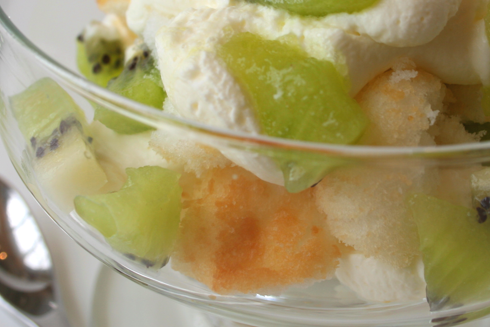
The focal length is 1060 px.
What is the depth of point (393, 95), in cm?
15.6
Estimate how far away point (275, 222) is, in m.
0.15
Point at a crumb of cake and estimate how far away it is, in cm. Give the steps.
Location: (251, 234)
Edges: (182, 218), (339, 255)
Size in the image = √((339 - 182)² + (255 - 218)²) = 161 px
Actual size ≈ 2.3 cm
Depth = focal length · actual size / size in the image = 1060 · 2.3 / 161 = 15.1 cm
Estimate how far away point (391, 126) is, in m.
0.15
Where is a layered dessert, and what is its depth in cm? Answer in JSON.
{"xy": [339, 58], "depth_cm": 15.4}
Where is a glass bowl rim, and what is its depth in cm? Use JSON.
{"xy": [368, 151], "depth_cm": 13.2}
